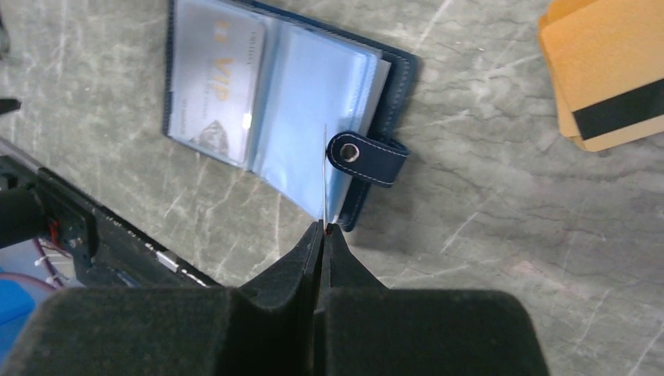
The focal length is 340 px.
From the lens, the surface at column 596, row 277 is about 15.3 centimetres away.
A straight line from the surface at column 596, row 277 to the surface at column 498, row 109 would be 8.9 centimetres long.
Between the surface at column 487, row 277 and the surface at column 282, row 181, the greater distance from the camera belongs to the surface at column 282, row 181.
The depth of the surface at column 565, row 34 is 13.1 centimetres.
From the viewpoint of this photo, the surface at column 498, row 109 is 15.4 centimetres away.
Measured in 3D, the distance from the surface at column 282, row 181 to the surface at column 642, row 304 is 18.7 centimetres.
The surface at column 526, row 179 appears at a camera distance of 15.6 centimetres.
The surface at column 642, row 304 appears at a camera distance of 14.7 centimetres.
